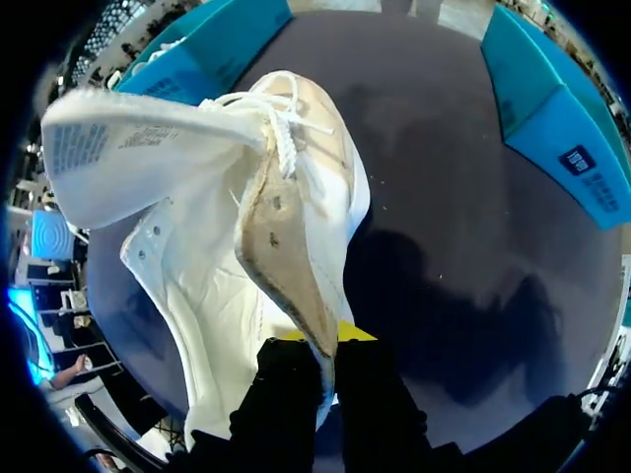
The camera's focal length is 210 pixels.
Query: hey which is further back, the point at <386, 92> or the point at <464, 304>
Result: Looks like the point at <386, 92>.
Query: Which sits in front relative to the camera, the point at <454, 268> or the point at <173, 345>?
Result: The point at <454, 268>, I think.
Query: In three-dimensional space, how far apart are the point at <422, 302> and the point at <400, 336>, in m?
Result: Looks like 0.041 meters.
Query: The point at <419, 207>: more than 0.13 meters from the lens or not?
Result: Yes
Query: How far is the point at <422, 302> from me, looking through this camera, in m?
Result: I'd estimate 0.186 meters.
